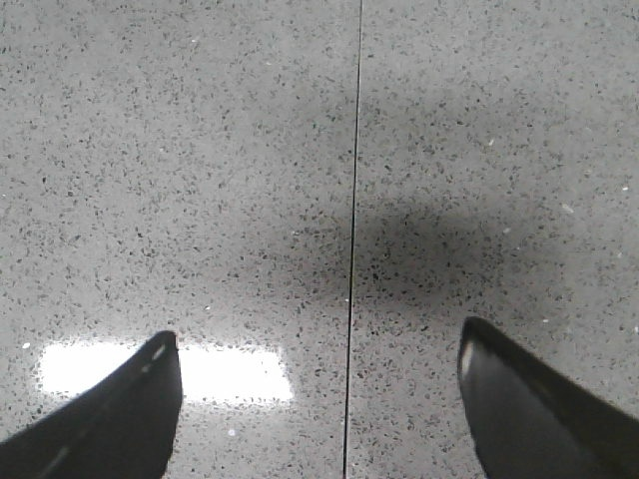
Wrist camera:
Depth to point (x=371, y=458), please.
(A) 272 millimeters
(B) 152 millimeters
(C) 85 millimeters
(A)

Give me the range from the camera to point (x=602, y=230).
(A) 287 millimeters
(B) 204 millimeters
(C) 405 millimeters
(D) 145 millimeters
(A)

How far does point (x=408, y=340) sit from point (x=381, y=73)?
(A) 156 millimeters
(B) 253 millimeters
(A)

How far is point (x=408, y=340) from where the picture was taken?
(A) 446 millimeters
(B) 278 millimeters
(B)

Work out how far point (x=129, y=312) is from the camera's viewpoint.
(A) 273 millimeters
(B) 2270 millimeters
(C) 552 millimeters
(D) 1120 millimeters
(A)

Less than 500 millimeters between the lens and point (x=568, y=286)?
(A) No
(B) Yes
(B)

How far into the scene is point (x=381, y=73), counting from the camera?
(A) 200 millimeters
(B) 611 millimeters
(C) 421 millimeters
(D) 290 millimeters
(D)

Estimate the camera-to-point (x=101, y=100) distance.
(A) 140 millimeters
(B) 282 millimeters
(B)

